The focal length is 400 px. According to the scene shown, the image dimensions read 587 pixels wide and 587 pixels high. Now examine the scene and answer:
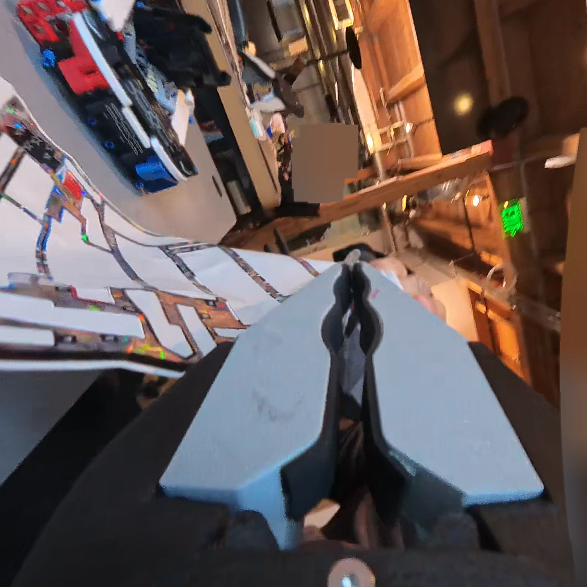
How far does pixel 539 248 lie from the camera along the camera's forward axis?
4.091m

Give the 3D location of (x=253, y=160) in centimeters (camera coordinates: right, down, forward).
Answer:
(-5.9, -22.7, 71.5)

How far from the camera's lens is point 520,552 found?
0.051 metres

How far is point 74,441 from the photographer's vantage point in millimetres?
144

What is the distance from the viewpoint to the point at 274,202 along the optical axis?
738 millimetres

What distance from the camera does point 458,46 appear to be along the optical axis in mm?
3652

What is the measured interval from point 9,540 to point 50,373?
5.2 cm

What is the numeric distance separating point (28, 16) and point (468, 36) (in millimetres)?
4466

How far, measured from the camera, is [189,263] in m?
0.205

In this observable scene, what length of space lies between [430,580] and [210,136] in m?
0.782

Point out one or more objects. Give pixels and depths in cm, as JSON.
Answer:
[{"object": "shiny metal screw", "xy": [351, 585], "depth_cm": 5.0}, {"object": "sticker sheet", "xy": [31, 281], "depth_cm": 14.5}]

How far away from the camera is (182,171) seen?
0.292m

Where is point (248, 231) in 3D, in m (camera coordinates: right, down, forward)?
(-0.376, -0.586, 3.920)

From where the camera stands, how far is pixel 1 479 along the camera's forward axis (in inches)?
4.52
